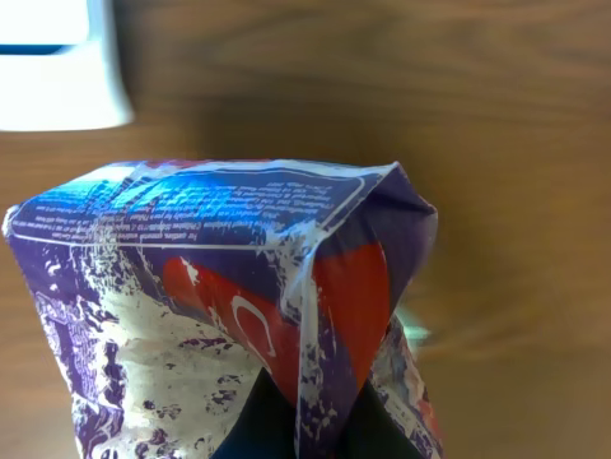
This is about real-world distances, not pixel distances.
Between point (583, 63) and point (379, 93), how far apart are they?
0.664ft

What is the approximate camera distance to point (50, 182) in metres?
0.28

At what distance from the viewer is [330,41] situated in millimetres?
331

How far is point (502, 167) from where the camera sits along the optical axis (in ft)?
1.14

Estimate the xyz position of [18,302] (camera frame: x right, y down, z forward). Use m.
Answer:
(-0.191, 0.049, 0.271)

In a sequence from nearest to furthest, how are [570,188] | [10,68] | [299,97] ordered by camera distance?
[10,68]
[299,97]
[570,188]

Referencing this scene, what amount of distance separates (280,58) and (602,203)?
0.30 meters

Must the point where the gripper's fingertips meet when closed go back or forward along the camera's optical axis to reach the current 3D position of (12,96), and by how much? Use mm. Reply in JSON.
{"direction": "forward", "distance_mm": 134}

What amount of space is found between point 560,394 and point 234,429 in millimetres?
366

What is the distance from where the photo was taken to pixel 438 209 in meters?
0.33

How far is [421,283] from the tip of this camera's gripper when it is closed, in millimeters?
246

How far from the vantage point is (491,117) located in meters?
0.35

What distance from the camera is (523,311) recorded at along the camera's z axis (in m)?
0.34

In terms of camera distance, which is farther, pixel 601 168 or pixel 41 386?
pixel 601 168

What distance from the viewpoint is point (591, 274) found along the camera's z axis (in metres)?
0.35

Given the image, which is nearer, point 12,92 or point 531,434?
point 12,92

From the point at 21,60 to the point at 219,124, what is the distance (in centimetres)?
12.6

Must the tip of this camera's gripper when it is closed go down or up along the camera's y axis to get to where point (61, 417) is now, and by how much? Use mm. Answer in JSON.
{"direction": "down", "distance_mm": 89}

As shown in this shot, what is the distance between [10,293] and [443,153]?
334 mm

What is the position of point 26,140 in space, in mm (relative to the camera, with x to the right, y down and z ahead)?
(-194, -61, 282)

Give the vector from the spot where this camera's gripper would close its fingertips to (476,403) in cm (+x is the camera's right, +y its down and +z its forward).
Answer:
(13.4, 10.1, 22.6)

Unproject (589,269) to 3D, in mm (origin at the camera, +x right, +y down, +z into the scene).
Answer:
(243, 34, 352)

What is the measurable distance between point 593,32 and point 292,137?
30.6cm

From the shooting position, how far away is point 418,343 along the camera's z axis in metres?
0.32

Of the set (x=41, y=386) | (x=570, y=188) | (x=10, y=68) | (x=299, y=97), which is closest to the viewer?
(x=10, y=68)

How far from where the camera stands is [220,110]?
309 mm

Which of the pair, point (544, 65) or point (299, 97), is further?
point (544, 65)
